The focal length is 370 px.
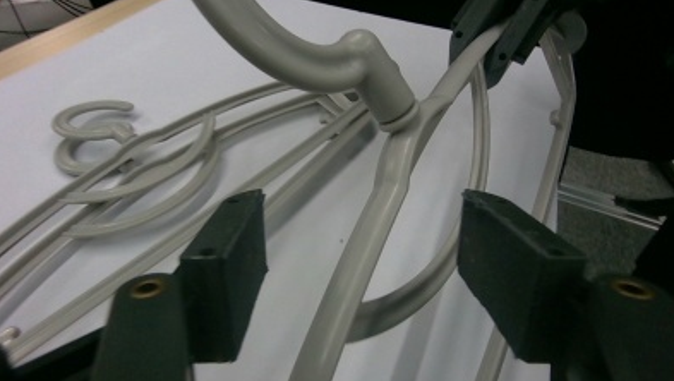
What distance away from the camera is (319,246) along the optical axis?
0.246m

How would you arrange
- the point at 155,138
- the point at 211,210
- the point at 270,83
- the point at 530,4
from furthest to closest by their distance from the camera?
1. the point at 270,83
2. the point at 155,138
3. the point at 211,210
4. the point at 530,4

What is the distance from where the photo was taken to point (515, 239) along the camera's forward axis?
3.09 inches

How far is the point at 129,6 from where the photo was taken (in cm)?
50.3

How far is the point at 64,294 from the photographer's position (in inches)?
8.33

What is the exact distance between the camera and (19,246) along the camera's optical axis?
228mm

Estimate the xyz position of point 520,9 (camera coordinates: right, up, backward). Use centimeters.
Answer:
(7.6, 7.5, -15.4)

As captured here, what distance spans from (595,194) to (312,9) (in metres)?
0.977

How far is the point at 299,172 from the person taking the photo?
0.932 feet

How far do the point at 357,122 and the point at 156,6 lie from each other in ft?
1.109

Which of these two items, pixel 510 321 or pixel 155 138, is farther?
pixel 155 138

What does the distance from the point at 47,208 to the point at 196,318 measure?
225 mm

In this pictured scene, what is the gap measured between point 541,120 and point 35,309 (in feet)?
1.350

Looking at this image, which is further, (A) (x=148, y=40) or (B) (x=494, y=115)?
(A) (x=148, y=40)

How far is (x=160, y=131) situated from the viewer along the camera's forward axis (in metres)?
0.282

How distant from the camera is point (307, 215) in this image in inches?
10.35

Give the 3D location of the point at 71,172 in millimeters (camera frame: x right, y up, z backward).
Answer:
(-197, 13, -271)

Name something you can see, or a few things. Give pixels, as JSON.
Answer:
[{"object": "bar", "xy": [390, 181]}]
